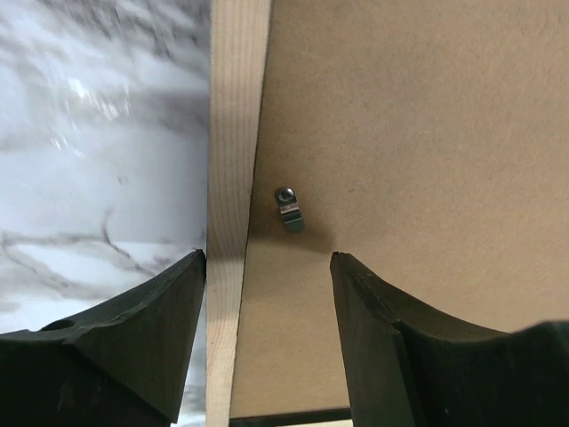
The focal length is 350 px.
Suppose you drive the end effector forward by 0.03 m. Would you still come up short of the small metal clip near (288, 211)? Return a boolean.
false
